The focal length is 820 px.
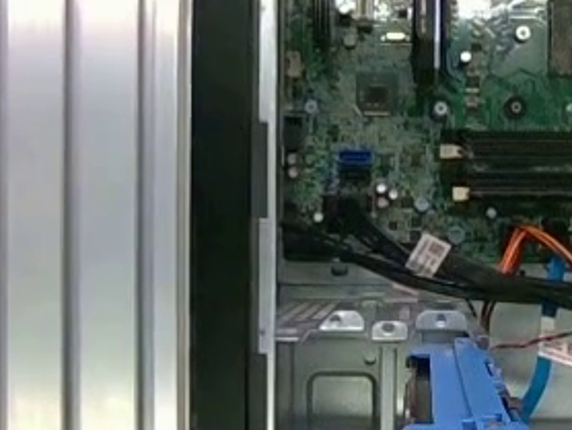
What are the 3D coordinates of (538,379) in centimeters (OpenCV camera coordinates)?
(11.3, 7.4, 35.4)

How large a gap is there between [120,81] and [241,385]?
24.4 centimetres

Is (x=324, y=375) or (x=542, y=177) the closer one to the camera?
(x=542, y=177)

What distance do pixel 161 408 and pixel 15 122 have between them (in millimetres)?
174

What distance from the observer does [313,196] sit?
420 millimetres

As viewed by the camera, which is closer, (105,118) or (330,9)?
(330,9)

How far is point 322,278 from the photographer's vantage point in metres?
0.428

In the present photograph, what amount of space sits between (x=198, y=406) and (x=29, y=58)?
0.891ft

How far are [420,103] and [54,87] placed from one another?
0.200 metres

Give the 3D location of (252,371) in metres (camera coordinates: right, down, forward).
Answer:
(-0.010, 0.051, 0.271)

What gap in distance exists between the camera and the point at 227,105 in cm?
27.1

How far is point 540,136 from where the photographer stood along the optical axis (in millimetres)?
402

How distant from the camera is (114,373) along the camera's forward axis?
18.07 inches

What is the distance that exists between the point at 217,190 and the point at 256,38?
0.052m

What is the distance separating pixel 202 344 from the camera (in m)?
0.270

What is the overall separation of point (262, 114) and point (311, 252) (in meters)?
0.154

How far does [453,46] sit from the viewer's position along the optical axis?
0.415 m

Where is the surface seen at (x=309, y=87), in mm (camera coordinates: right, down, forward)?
(13, -66, 425)

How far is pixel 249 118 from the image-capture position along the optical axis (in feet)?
0.887

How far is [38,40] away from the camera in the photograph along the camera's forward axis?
0.470 meters

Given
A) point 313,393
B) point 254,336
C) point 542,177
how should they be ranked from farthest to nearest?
1. point 313,393
2. point 542,177
3. point 254,336

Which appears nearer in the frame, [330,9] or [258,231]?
[258,231]

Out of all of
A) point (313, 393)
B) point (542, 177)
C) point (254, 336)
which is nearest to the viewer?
point (254, 336)
